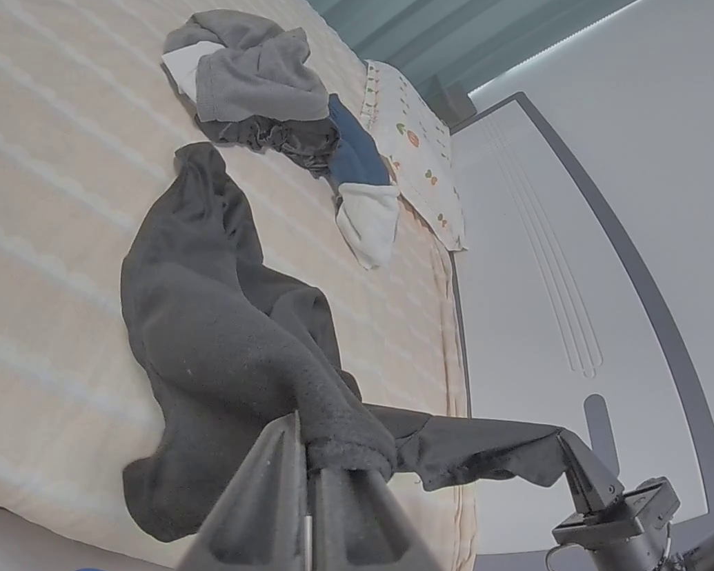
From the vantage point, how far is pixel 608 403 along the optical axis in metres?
0.562

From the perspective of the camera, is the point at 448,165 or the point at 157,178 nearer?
the point at 157,178

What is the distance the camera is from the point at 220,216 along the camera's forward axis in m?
0.345

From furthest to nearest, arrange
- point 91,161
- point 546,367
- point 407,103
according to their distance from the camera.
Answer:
1. point 407,103
2. point 546,367
3. point 91,161

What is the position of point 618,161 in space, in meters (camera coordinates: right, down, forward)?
(0.717, -0.310, 0.827)

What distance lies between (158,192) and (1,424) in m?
0.257

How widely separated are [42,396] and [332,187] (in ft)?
1.796

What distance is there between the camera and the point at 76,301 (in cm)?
23.0

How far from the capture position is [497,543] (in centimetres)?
53.9

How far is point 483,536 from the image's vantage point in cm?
55.9

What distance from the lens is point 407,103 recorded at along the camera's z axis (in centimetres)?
104.1

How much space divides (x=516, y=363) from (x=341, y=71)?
0.905 meters

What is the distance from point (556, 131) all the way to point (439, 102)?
597mm

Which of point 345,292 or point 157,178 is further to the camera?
point 345,292

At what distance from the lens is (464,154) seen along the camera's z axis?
48.68 inches

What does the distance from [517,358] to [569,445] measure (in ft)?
1.663

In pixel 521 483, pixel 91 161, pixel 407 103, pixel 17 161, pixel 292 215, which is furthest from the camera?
pixel 407 103

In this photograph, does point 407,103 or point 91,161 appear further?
point 407,103

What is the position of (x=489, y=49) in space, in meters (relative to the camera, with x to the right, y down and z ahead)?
(0.655, -1.074, 1.423)

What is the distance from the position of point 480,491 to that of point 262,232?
1.963 ft

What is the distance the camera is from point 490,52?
4.698 feet

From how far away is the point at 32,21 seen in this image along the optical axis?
0.220 meters

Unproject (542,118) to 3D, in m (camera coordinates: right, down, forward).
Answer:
(0.647, -0.542, 1.078)
